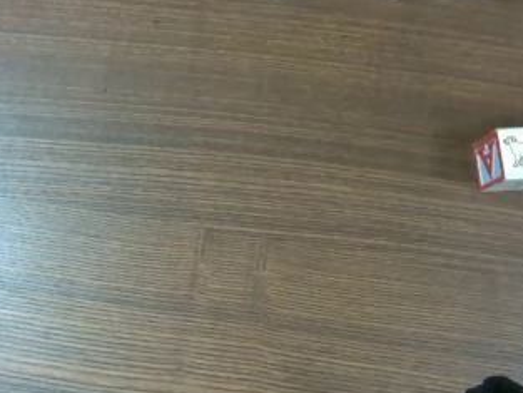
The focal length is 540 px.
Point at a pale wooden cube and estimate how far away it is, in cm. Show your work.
Pixel: (517, 164)
Edges: (512, 127), (519, 189)
Apparent size = sqrt((519 - 512)^2 + (189 - 127)^2) = 62 px
Actual size ≈ 3.4 cm
Depth = focal length * actual size / apparent size = 540 * 3.4 / 62 = 29.6 cm
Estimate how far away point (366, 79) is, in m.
0.331
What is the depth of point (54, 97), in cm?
32.9
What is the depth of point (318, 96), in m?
0.329
